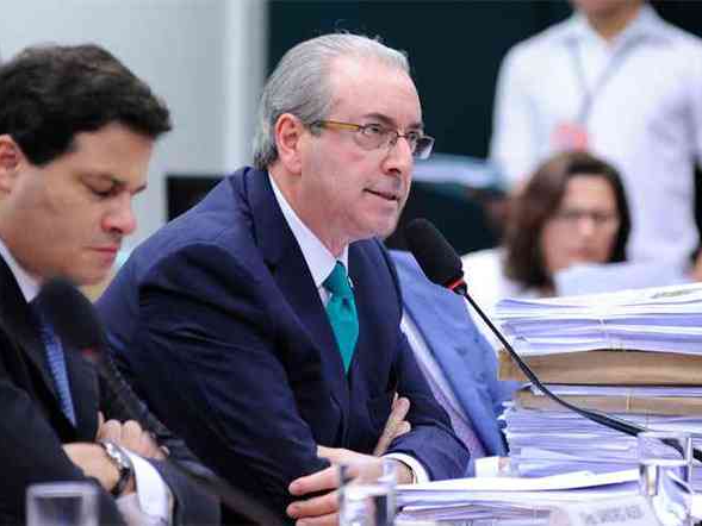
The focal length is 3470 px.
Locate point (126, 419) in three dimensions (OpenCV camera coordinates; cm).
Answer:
(-30, 21, 467)

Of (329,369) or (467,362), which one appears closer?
(329,369)

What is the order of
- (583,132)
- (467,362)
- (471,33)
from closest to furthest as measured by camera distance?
1. (467,362)
2. (583,132)
3. (471,33)

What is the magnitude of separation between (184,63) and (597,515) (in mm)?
8428

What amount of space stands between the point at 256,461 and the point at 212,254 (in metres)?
0.31

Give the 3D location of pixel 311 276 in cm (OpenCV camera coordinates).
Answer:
(-6, 2, 525)

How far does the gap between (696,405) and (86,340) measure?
146 cm

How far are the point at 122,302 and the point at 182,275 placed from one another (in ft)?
0.48

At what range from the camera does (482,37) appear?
1332 cm

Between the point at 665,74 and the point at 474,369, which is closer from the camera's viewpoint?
the point at 474,369

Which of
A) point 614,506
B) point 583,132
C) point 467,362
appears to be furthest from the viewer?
point 583,132

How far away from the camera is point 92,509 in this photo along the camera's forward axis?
10.7 ft

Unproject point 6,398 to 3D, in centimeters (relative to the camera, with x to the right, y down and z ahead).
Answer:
(-41, 16, 410)

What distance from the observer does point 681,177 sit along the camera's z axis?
11.1 meters

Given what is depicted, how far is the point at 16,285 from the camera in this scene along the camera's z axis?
14.1 ft

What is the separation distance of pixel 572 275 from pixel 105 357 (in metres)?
4.16

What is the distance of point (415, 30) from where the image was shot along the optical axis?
13469 mm

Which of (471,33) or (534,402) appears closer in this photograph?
(534,402)

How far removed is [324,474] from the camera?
4.89 m

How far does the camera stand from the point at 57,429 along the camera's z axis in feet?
14.5

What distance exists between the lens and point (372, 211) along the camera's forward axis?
17.4ft

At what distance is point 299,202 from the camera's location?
5340 millimetres

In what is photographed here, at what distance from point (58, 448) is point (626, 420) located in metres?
1.31
